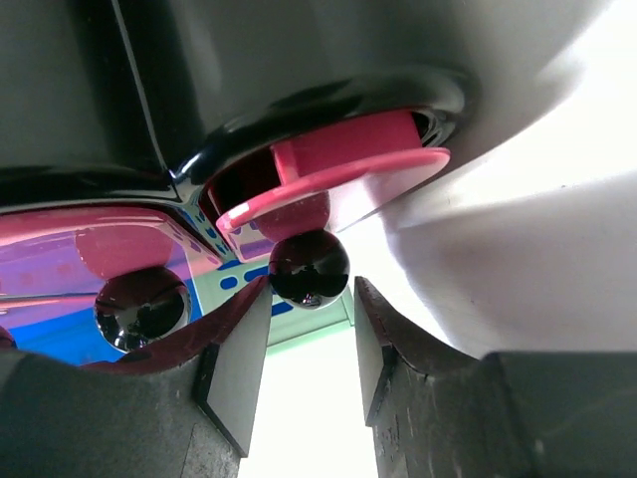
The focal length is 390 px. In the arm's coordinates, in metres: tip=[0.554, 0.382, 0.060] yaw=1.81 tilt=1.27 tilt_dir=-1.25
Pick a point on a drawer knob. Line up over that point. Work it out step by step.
Drawer knob: pixel (310, 269)
Spot straight below the gripper: (394, 263)
Error right in the picture ≈ 0.002 m
Error up in the picture ≈ 0.015 m
Picture right, in the arm's axes = (cos(yaw), sin(yaw)) = (cos(1.81), sin(1.81)) = (-0.237, 0.972)
Picture up, in the arm's axes = (-sin(yaw), cos(yaw)) = (-0.972, -0.237)
Move = error right × picture right + error up × picture up = 0.002 × (-0.237, 0.972) + 0.015 × (-0.972, -0.237) = (-0.015, -0.002) m
Goal = tip + move = (0.554, 0.382) + (-0.015, -0.002) = (0.539, 0.380) m
Length of the move = √((-0.015)² + (-0.002)²) = 0.015 m
Lined up to begin with (within 0.02 m)? 0.015 < 0.02, so yes
